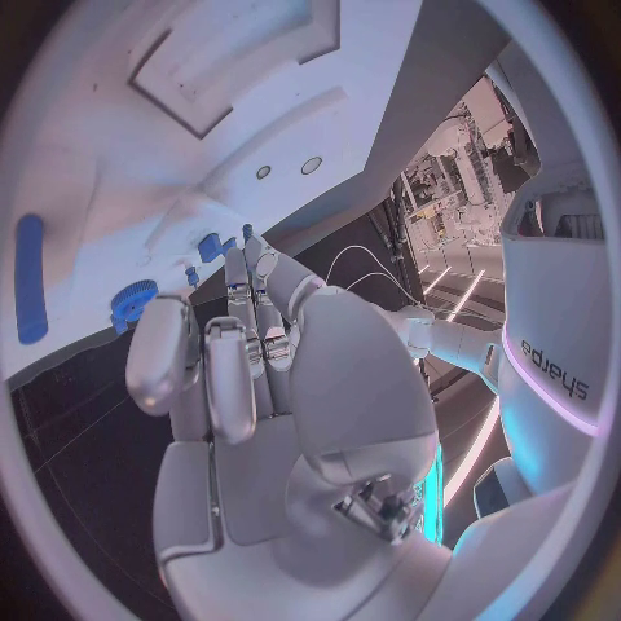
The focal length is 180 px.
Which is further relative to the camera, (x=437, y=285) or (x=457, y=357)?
(x=437, y=285)

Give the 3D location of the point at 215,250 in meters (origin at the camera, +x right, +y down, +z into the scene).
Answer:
(-0.089, -0.047, 0.156)

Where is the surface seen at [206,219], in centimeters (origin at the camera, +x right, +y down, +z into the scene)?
(-8.8, -6.4, 13.3)

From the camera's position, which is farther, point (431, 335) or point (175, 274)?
point (431, 335)

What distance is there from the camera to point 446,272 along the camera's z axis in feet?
11.211

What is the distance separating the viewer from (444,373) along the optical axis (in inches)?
118.10

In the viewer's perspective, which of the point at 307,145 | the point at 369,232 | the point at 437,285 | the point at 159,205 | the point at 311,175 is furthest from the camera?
the point at 437,285

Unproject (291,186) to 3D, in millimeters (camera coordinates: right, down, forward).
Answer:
(-13, -106, 169)

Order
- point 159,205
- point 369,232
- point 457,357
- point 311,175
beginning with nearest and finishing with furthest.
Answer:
1. point 159,205
2. point 311,175
3. point 457,357
4. point 369,232

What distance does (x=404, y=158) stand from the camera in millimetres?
245

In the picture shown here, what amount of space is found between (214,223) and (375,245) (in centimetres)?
63.7

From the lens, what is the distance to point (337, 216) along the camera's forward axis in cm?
44.7

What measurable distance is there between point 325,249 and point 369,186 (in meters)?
0.331

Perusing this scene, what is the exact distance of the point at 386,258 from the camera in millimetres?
644

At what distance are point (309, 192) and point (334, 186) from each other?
0.189 feet

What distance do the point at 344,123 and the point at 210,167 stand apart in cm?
11.1

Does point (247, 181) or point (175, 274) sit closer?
point (247, 181)

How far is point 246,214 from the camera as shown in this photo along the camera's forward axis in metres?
0.171

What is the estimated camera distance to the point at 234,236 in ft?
0.646

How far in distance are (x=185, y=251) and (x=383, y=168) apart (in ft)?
1.091

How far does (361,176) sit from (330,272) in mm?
408

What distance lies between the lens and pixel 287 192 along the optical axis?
0.175 meters

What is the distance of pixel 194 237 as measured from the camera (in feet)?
0.471
